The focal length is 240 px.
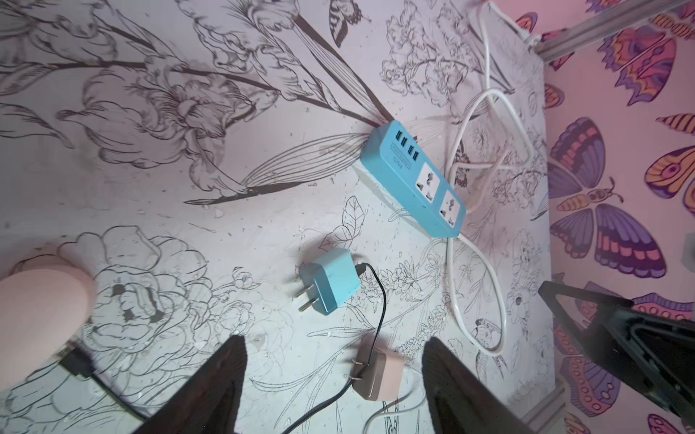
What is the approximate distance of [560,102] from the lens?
585mm

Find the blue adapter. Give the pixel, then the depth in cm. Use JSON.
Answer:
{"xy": [330, 282], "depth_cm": 21.2}

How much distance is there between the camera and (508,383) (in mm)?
427

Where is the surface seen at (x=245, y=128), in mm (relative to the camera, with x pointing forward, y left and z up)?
(205, 76, 66)

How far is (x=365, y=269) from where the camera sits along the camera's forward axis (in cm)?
25.3

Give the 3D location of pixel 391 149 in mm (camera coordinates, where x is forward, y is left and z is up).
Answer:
(254, -57, 62)

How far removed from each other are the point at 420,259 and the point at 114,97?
325 mm

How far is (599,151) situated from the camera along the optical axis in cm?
52.4

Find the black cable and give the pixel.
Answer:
[385, 301]

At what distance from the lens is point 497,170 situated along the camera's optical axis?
1.450ft

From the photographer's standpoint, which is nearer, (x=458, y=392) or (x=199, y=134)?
(x=458, y=392)

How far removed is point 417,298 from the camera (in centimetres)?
31.0

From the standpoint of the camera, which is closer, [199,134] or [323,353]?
[199,134]

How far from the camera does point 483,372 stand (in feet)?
1.27

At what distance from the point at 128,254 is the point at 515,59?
691mm

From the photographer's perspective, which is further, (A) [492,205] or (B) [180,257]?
(A) [492,205]

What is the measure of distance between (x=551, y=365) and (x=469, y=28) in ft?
2.17

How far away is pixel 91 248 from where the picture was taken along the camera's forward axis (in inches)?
5.98

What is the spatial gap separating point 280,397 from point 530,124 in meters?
0.66
